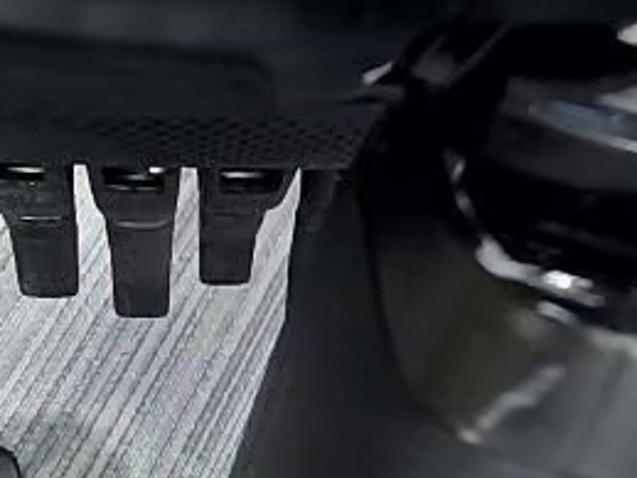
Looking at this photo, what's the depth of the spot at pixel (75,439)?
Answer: 0.621 metres
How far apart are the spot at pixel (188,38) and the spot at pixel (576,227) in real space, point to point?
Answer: 0.037 metres
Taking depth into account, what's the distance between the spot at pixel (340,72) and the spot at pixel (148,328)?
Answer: 0.638 metres
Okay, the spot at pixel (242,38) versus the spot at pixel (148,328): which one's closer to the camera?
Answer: the spot at pixel (242,38)
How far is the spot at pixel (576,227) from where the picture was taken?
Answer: 0.068 metres
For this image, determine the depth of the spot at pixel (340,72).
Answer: 0.069 metres
